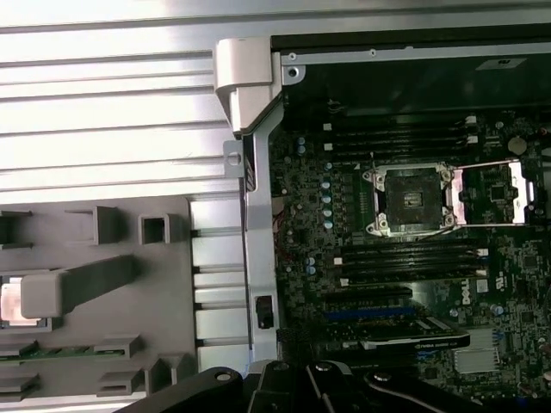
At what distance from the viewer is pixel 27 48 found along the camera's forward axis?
0.38 m

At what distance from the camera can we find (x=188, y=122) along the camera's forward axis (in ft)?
1.24

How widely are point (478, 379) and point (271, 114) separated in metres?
0.35

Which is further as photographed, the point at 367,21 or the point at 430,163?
the point at 367,21

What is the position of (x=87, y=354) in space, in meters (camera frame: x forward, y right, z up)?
(0.342, -0.188, -0.147)

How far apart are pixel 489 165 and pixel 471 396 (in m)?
0.24

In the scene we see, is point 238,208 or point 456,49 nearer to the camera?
point 456,49

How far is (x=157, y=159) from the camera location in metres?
0.38

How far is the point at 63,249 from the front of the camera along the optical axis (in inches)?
14.43

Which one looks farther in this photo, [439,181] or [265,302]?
[439,181]

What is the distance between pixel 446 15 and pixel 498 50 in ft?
0.72

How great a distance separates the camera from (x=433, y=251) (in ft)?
1.16

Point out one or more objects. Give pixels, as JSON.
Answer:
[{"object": "chip", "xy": [9, 303]}]

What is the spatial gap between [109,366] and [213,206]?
0.671 feet

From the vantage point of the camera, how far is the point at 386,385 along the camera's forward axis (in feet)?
0.34

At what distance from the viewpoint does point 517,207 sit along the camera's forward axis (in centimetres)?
31.1

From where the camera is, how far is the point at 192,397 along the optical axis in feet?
0.30

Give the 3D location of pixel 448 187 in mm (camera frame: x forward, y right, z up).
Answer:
(351, 181, 24)
